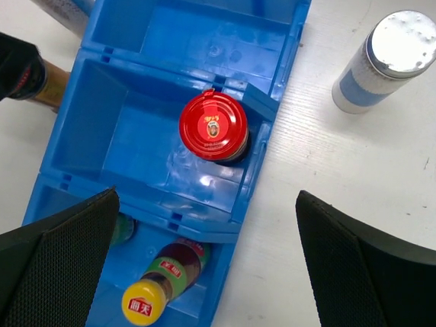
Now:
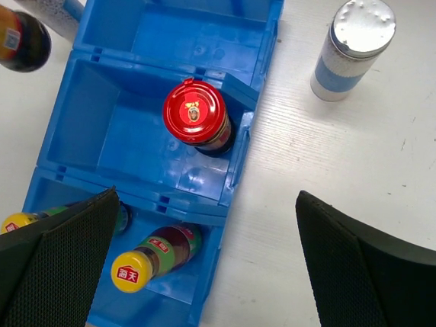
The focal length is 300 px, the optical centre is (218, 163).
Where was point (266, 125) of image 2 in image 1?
[283, 135]
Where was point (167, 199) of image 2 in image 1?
[179, 216]
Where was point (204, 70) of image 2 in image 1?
[224, 79]
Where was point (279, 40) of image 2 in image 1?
[301, 45]
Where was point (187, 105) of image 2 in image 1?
[206, 119]
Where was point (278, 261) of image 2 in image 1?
[289, 278]
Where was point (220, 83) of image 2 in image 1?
[241, 94]
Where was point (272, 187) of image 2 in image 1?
[286, 200]
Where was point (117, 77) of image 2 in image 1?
[128, 78]
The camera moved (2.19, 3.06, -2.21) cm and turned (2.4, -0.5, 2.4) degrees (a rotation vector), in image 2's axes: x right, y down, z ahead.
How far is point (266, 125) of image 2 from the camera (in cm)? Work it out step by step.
Same point in image 1: (283, 135)
Lens distortion: small
With the camera's turn undone = (283, 135) rotated by (-2.4, 0.5, -2.4) degrees = (285, 145)
Shift in y = 145 − 125 = 20 px
Pixels from centre = 145 − 163 = -18 px
Depth = (focal length × move down − pixels from centre × move ahead) ÷ shift = (300 × 3.06 − (-18) × (-2.21)) ÷ 20 = (918 − 39.78) ÷ 20 = 878.22 ÷ 20 = 43.9 cm
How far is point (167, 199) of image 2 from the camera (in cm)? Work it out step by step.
Same point in image 1: (179, 216)
Lens distortion: small
With the camera's turn undone = (179, 216) rotated by (-2.4, 0.5, -2.4) degrees = (184, 231)
Shift in y = 231 − 199 = 32 px
Pixels from centre = 231 − 163 = 68 px
Depth = (focal length × move down − pixels from centre × move ahead) ÷ shift = (300 × 3.06 − 68 × (-2.21)) ÷ 32 = (918 − (-150.28)) ÷ 32 = 1068.28 ÷ 32 = 33.4 cm
